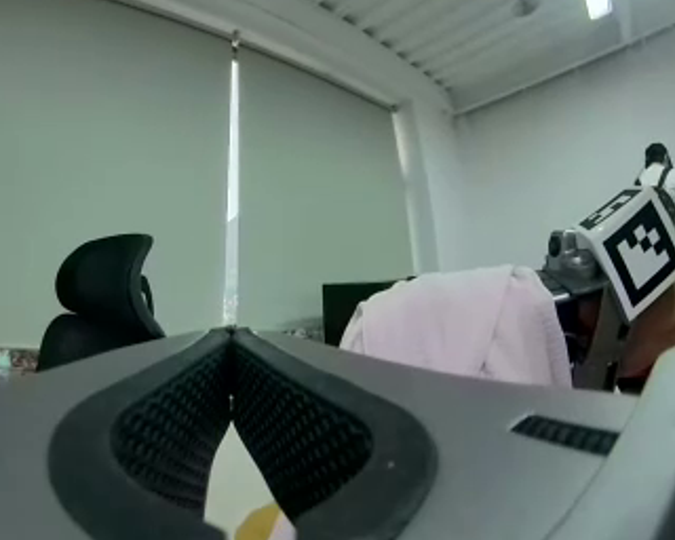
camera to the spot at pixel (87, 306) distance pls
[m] 0.457 metres
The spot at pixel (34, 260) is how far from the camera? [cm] 90.9 centimetres
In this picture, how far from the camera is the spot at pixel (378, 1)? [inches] 73.8 inches
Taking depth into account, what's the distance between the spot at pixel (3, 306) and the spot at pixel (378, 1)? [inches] 114.9 inches
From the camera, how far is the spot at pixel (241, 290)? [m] 1.651 metres
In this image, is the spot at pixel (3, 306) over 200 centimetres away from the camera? no
